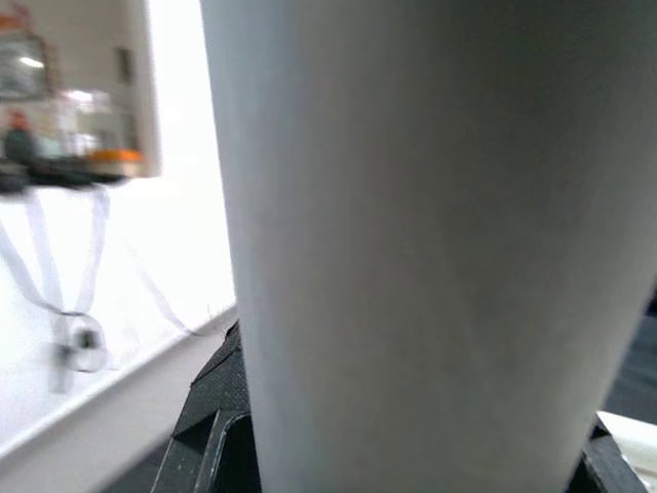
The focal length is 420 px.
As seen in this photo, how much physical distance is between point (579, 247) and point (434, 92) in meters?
0.024

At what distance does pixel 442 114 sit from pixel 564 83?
0.013m

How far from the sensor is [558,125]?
0.044 m

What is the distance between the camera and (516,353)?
0.051 m

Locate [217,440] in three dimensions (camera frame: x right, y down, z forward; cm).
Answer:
(-1.7, 3.1, 6.5)

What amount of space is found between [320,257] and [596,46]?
0.120ft

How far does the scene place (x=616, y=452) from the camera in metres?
0.067

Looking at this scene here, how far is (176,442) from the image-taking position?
0.220ft

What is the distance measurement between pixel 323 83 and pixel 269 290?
2.7cm

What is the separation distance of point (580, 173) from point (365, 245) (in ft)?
0.081

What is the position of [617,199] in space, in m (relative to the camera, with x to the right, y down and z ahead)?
(0.032, -0.005, 0.046)

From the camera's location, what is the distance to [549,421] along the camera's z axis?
5.6cm

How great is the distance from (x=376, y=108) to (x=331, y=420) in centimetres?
4.1

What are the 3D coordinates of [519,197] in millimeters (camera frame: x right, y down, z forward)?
(21, -5, 46)

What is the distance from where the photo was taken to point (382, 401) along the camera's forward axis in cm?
5.4

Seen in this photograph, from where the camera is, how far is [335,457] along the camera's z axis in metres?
0.059

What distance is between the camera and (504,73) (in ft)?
0.143

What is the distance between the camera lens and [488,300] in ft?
0.159
